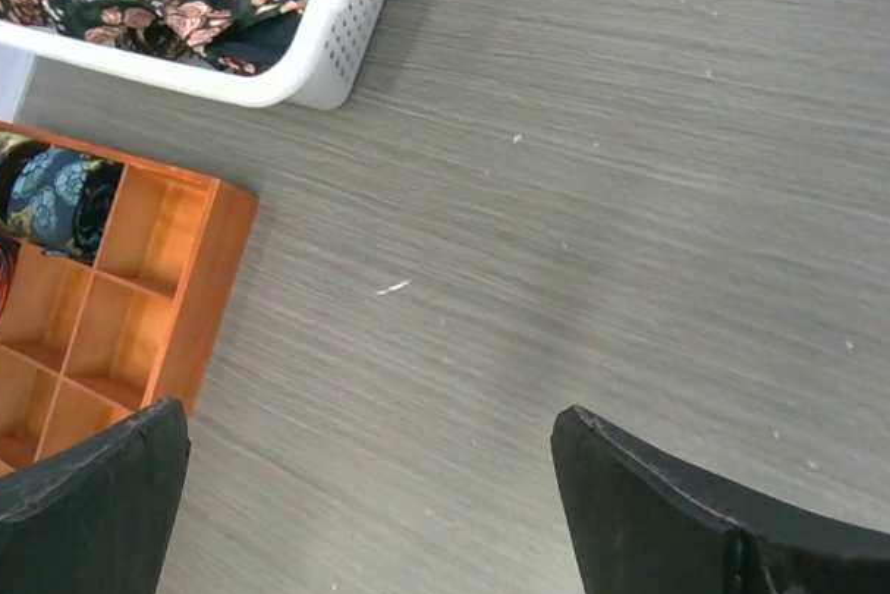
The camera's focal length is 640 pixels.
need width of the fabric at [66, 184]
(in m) 0.075 m
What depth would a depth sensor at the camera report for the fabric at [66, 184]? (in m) 0.452 m
